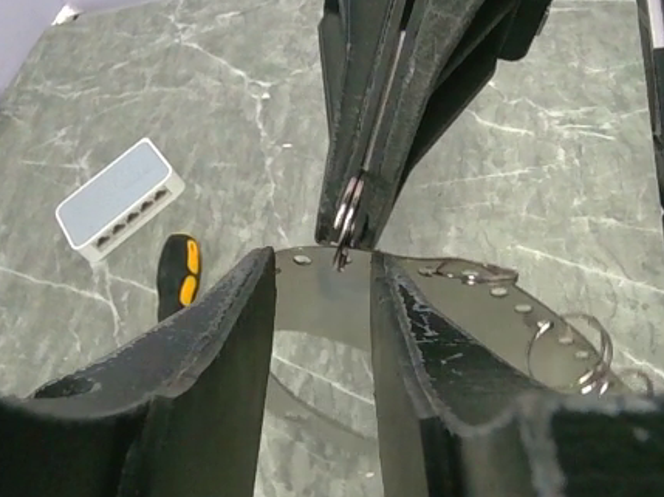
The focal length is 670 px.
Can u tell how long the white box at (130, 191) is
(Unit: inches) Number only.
4.0
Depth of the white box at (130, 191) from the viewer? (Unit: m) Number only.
0.563
